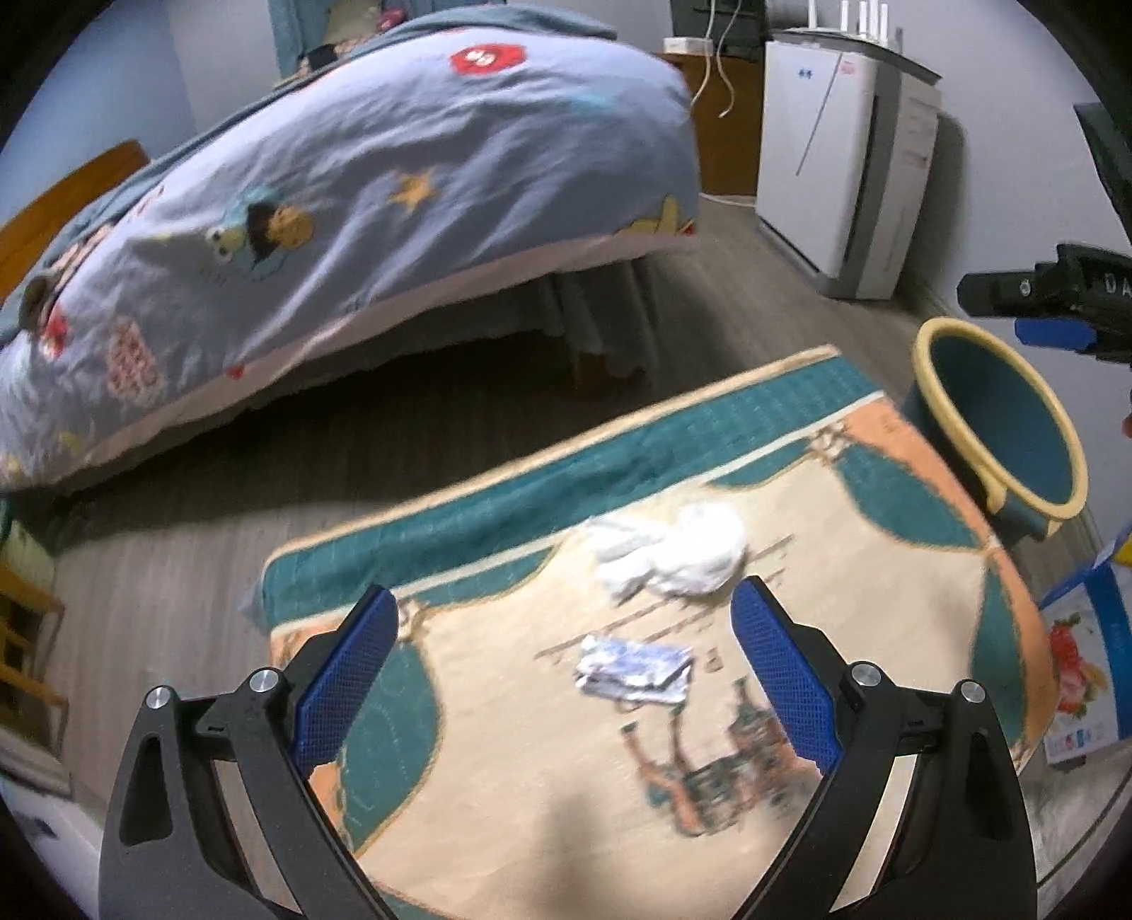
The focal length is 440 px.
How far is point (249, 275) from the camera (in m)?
0.368
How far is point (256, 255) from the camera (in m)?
0.356
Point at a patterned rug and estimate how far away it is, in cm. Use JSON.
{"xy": [485, 790], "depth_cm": 17.9}
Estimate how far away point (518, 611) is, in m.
0.241
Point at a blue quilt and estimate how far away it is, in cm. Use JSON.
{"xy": [284, 238], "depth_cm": 35.2}
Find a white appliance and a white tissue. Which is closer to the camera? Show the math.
White appliance: pixel (855, 238), depth ≈ 65.7 cm
White tissue: pixel (693, 557), depth ≈ 23.2 cm
Comparison: 23.2 < 65.7
Answer: white tissue
